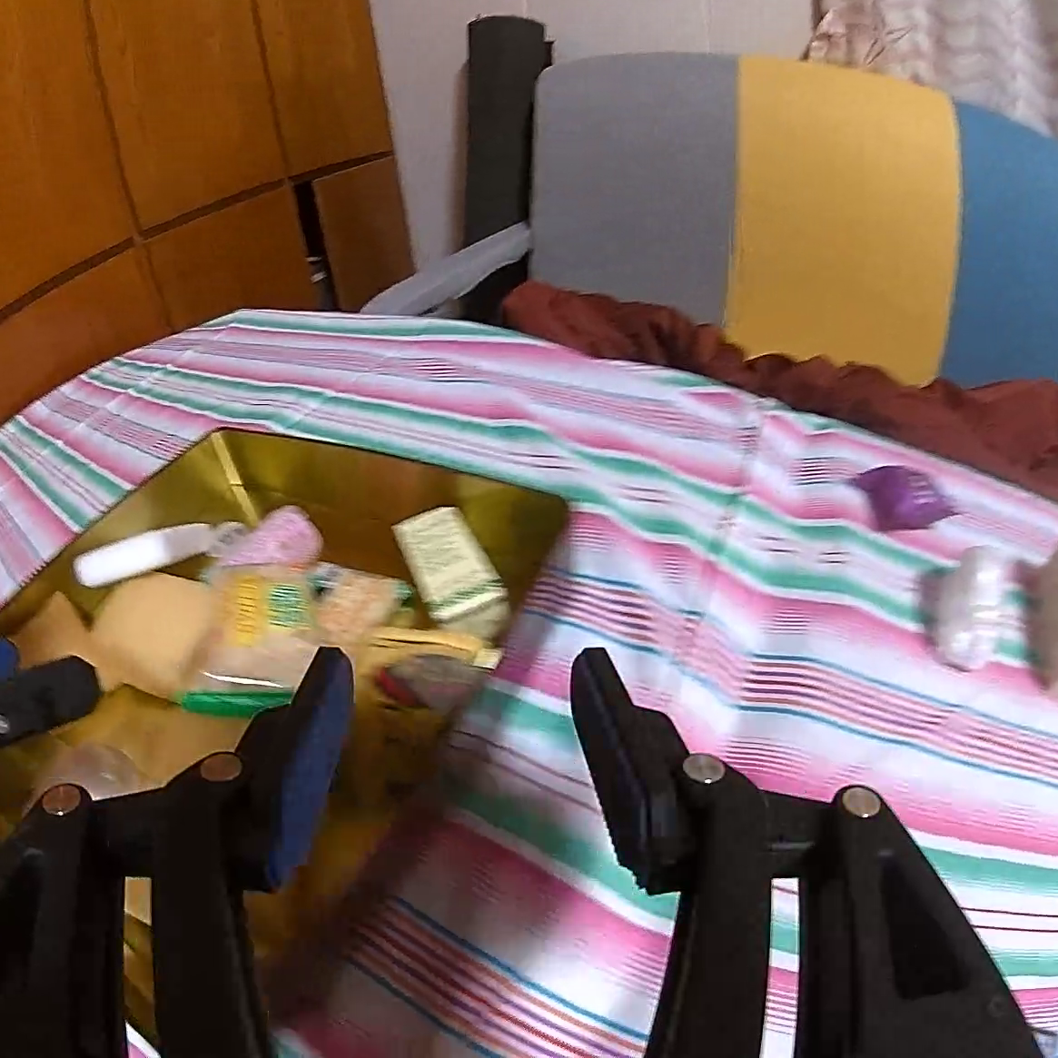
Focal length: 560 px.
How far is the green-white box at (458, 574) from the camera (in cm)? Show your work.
Actual span ≈ 3.6 cm
Endpoints: (418, 596), (489, 559)
Span in the image = √((489 − 418)² + (596 − 559)²) = 80 px
Distance = focal length × actual span ÷ span in the image = 560 × 3.6 ÷ 80 = 25.2 cm
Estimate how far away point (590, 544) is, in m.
0.290
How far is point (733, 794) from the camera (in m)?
0.066
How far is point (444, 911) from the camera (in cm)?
16.3
